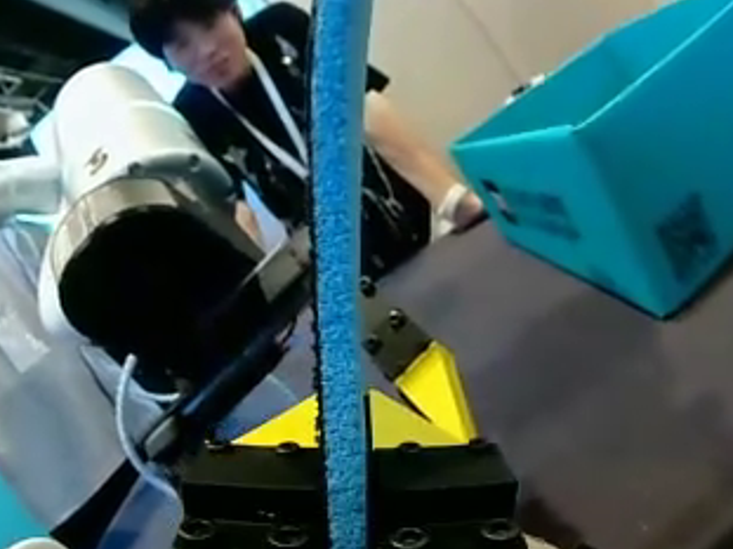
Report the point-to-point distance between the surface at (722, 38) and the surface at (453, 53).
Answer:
Roughly 173.6 centimetres.
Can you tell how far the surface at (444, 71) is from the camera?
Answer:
Its depth is about 183.9 centimetres.
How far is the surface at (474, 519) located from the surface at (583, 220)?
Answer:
Looks like 29.0 centimetres.
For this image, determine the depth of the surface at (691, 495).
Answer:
It's about 17.0 centimetres away.
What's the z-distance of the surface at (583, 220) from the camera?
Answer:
The depth is 32.2 centimetres.
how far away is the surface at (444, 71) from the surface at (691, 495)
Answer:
My estimate is 190.4 centimetres.
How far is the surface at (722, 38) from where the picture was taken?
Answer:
Somewhere near 24.0 centimetres.
